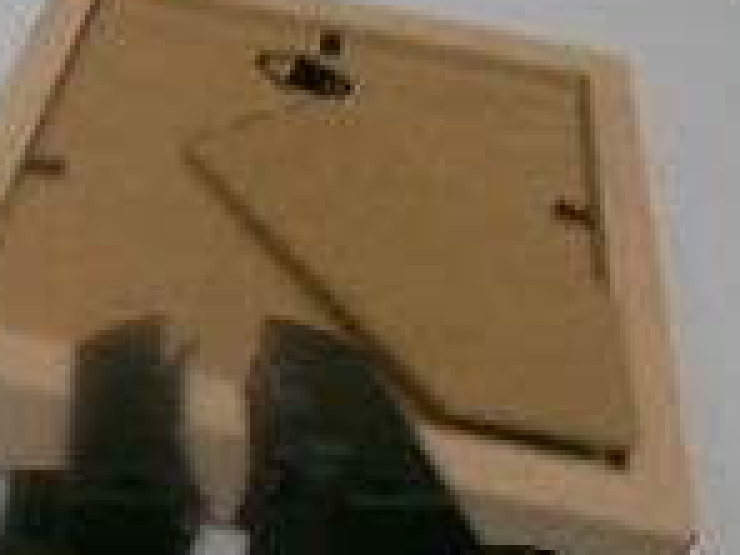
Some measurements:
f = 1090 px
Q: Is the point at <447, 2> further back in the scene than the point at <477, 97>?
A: yes
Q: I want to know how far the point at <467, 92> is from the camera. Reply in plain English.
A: 237 mm, roughly.
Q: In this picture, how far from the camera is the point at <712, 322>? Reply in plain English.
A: About 245 mm from the camera.
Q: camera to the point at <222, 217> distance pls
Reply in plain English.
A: 192 mm, roughly.
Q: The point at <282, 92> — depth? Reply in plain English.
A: It's 223 mm away.
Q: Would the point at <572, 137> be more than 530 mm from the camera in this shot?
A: no
